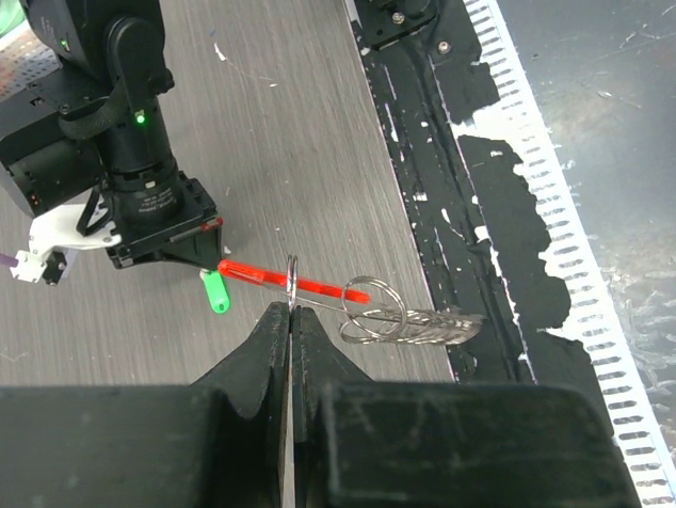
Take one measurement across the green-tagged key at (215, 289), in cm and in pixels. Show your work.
Physical span ≈ 4.7 cm
Endpoints: (209, 271), (223, 313)
Apparent span = sqrt((223 - 209)^2 + (313 - 271)^2) = 44 px
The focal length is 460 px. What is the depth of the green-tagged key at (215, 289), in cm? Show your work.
Distance from the camera = focal length * physical span / apparent span = 460 * 4.7 / 44 = 49.1 cm
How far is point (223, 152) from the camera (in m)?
0.512
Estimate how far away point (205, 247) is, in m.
0.448
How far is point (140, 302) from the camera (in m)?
0.534
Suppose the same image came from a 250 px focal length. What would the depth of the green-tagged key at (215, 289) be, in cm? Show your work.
Distance from the camera = focal length * physical span / apparent span = 250 * 4.7 / 44 = 26.7 cm
